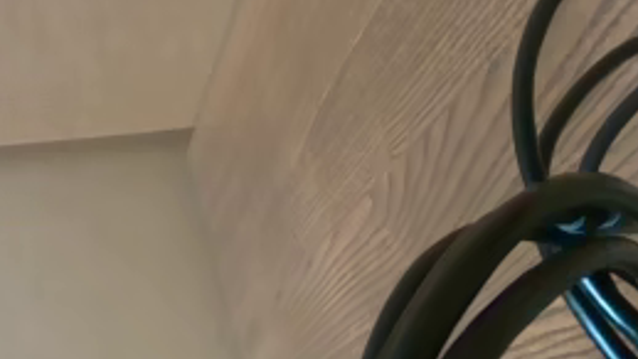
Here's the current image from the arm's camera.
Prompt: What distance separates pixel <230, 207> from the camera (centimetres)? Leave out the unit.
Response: 90.6

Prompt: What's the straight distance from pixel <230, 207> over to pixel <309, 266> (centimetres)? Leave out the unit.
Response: 23.3

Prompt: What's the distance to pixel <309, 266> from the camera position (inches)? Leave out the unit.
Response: 27.4

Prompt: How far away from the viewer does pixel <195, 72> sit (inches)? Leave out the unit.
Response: 34.2

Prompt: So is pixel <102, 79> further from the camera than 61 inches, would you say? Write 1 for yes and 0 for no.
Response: 0

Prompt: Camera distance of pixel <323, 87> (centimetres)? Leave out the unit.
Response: 60.3

